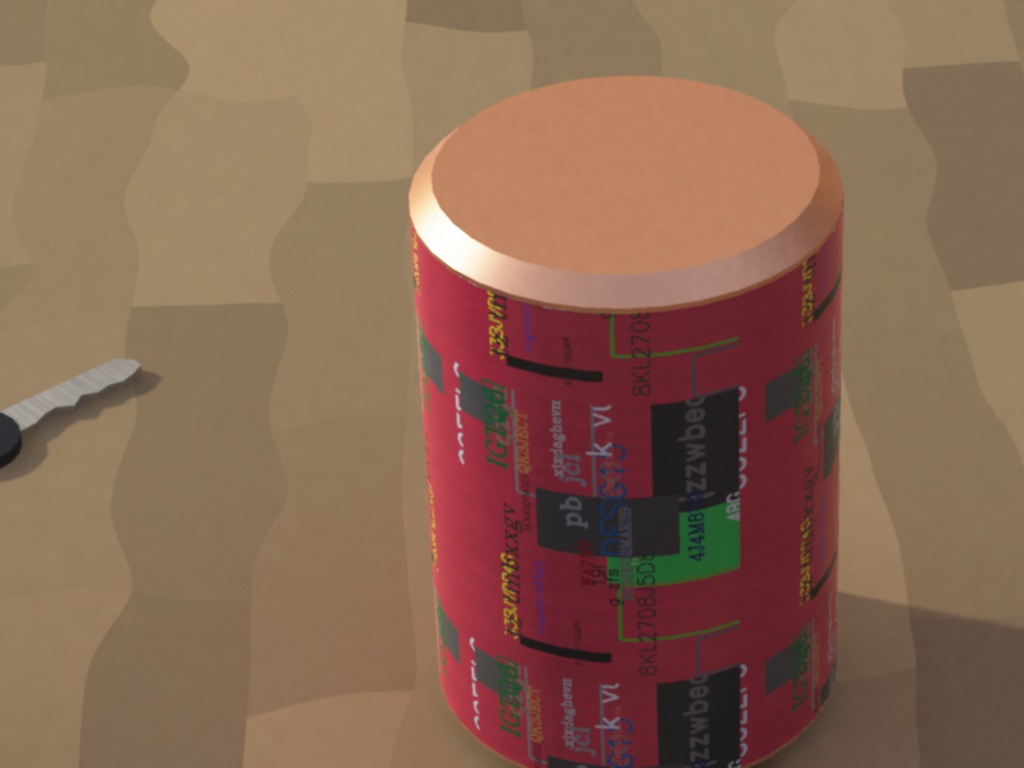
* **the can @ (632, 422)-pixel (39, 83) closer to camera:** The can @ (632, 422).
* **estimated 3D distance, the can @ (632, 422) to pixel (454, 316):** 3.5 cm.
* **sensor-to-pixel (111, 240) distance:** 80.1 cm.
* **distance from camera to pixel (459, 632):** 63.4 cm.
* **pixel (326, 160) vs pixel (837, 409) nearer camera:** Pixel (837, 409).
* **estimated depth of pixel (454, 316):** 59.1 cm.
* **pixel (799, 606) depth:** 62.4 cm.
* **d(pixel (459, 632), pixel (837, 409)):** 7.9 cm.
